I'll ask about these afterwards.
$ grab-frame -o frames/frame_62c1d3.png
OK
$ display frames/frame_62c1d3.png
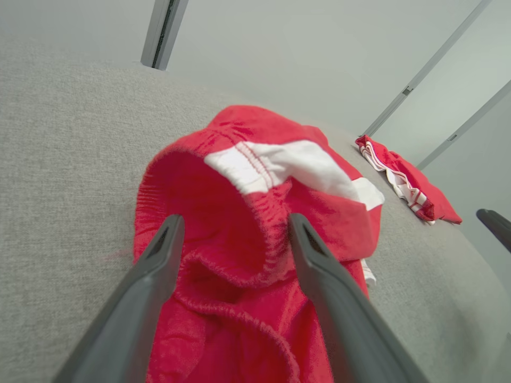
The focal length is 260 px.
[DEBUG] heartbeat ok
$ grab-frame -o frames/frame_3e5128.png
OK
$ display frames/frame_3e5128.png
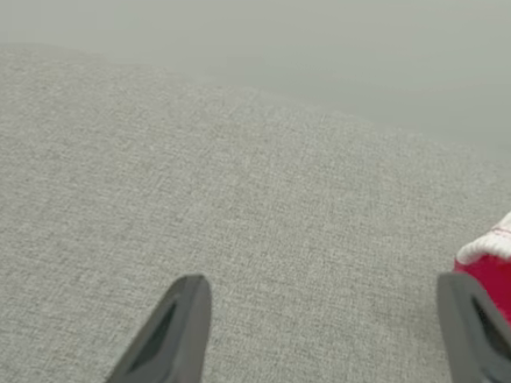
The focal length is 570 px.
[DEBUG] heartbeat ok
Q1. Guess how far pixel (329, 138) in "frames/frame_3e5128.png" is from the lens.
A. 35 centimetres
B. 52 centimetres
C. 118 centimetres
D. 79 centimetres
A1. A

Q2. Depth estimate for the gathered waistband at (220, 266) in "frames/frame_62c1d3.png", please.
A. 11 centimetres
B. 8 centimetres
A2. A

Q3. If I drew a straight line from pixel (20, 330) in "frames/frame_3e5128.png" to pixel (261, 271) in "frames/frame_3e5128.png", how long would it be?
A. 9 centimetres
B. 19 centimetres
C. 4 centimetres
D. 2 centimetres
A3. A

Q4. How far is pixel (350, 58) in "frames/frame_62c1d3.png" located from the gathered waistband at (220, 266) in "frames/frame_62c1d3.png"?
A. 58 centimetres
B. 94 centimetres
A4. B

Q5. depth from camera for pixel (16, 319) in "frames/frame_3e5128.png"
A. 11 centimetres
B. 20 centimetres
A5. B

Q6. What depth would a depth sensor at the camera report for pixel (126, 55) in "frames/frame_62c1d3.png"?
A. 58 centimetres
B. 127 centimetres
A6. A

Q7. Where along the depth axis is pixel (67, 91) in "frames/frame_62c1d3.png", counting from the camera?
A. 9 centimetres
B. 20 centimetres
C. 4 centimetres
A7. B

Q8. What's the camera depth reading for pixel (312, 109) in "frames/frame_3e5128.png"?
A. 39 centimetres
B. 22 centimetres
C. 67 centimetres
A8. A

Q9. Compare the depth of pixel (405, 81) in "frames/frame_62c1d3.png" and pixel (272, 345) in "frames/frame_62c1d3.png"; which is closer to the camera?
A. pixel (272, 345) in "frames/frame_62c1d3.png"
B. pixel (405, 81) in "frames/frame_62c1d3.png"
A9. A

